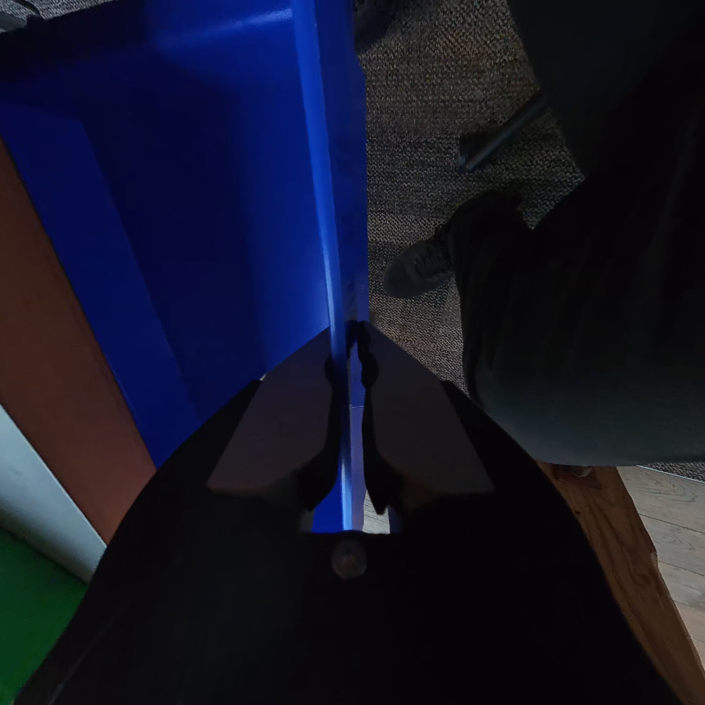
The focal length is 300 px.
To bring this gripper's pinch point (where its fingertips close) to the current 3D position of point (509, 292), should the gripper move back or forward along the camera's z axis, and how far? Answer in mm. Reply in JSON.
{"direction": "forward", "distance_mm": 112}

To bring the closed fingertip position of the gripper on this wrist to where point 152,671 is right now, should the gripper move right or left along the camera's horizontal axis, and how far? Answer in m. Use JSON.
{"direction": "left", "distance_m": 0.026}

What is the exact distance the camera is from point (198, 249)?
0.609ft

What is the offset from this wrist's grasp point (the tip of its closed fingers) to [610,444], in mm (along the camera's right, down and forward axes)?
(185, 81, 60)

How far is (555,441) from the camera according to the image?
0.24m

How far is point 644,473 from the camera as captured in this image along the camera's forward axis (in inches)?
29.53

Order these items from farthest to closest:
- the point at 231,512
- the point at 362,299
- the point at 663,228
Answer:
the point at 663,228, the point at 362,299, the point at 231,512

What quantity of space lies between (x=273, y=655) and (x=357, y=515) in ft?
0.47

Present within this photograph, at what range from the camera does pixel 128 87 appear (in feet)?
0.45

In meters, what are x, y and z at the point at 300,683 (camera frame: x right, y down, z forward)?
(-0.007, 0.043, 0.038)

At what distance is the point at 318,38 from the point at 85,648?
0.385 feet

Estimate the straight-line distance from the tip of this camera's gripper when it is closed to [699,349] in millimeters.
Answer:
184

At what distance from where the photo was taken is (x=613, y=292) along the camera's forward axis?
181 mm

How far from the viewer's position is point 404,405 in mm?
86

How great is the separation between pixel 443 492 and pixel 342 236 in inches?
2.92

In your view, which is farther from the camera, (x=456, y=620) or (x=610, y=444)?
(x=610, y=444)

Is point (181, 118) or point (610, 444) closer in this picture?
point (181, 118)

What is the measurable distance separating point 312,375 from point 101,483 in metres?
0.11

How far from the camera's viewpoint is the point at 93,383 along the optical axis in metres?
0.11

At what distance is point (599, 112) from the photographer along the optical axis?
204mm

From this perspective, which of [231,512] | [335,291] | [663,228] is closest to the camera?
[231,512]

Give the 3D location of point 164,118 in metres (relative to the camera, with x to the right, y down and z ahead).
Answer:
(-0.096, -0.119, 0.150)

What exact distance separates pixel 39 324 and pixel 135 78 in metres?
0.12

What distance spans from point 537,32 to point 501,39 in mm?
430

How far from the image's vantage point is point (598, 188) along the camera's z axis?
207 mm

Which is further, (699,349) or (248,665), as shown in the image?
(699,349)

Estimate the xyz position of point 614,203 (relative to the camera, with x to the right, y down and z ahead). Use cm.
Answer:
(17.0, -9.6, 19.1)
